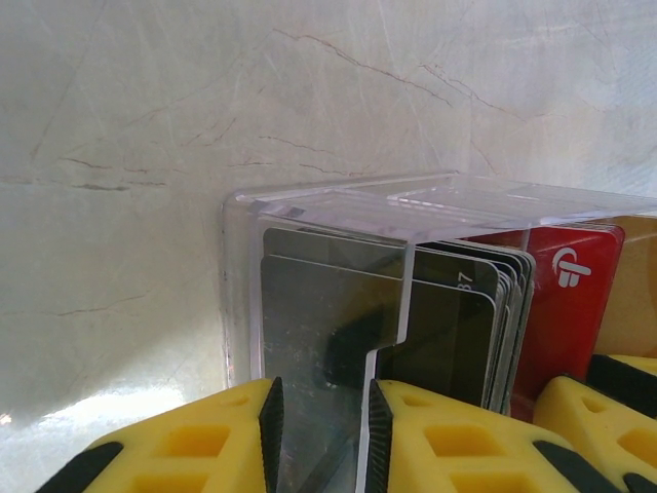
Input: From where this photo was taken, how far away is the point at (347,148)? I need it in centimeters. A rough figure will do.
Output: 12 cm
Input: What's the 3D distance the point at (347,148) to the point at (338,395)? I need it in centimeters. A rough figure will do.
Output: 7 cm
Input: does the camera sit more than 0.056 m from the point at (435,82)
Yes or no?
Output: yes
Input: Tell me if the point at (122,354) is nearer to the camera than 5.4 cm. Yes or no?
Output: no
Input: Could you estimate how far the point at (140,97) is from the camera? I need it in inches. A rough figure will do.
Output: 3 in
